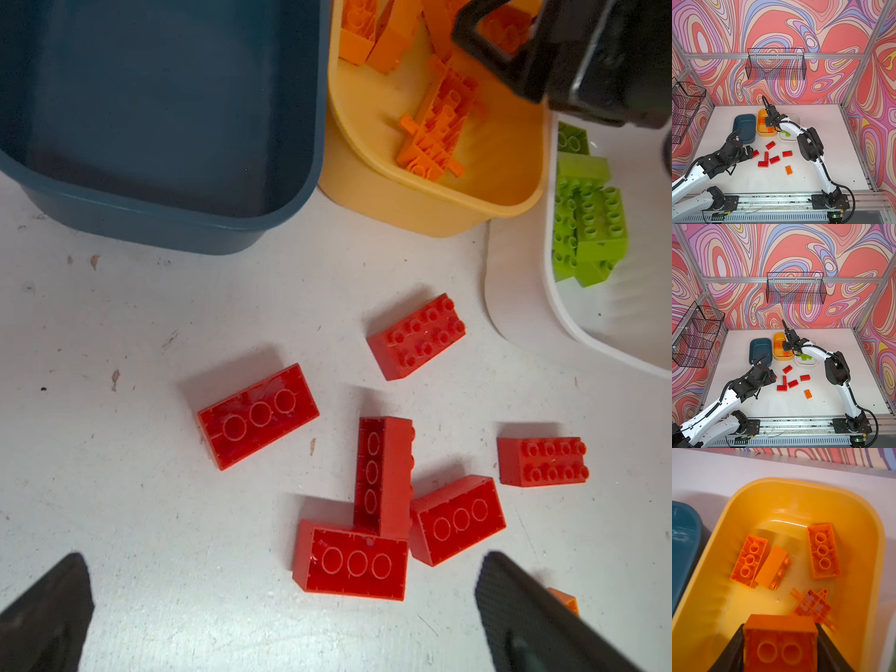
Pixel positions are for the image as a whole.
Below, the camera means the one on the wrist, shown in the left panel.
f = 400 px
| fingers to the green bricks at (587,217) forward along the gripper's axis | 27.7cm |
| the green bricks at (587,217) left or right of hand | right |
